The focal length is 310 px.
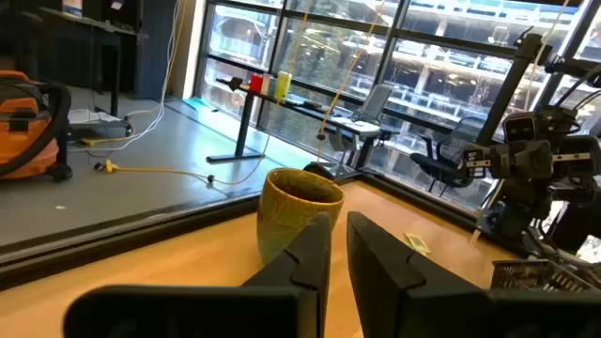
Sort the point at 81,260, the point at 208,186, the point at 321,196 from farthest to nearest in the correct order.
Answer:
the point at 208,186, the point at 321,196, the point at 81,260

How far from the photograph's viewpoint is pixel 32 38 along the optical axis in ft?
8.522

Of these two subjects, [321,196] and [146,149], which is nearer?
[321,196]

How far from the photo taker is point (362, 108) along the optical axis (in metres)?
3.249

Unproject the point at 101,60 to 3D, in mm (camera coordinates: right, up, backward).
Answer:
(-2111, 1171, -3151)

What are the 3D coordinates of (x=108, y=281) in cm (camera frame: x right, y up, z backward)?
(-19.6, -10.9, -30.2)

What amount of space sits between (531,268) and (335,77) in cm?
361.0

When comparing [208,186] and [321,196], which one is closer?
[321,196]

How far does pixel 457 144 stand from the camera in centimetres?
299.5

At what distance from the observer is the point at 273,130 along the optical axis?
4.276 metres

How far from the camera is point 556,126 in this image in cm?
52.7

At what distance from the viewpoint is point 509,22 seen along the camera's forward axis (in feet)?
9.217

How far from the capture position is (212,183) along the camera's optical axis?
2.707 meters

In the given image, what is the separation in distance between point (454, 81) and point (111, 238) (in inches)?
137.62

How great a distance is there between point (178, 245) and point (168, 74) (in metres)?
4.885

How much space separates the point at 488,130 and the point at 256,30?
4.014 meters

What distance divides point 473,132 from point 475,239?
2.602m

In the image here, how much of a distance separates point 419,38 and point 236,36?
107.10 inches

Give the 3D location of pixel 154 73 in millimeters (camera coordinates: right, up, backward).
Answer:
(-2176, 1441, -4414)

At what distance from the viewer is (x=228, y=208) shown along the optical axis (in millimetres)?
480

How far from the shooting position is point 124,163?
8.518 feet

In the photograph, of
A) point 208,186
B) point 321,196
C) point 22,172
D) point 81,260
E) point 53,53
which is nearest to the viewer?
point 81,260

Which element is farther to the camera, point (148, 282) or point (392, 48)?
point (392, 48)
